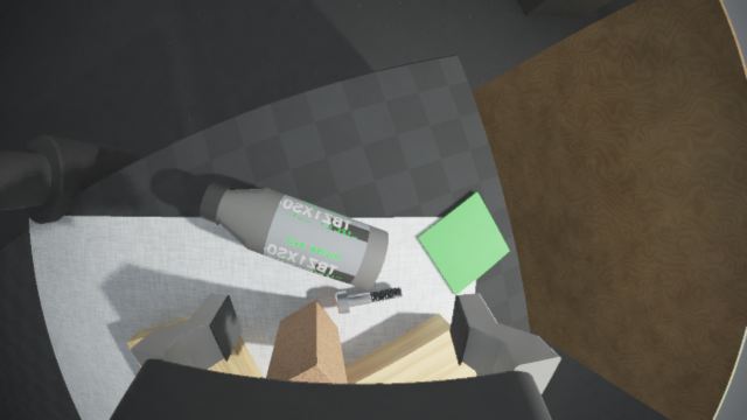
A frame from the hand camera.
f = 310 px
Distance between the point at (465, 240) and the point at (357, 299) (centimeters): 10.7
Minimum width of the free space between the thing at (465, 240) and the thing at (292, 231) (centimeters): 3.5
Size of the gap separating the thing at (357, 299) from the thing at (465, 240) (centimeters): 3.7
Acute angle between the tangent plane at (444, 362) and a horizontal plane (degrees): 0
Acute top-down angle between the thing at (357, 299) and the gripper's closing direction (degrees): 6
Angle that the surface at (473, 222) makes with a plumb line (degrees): 90
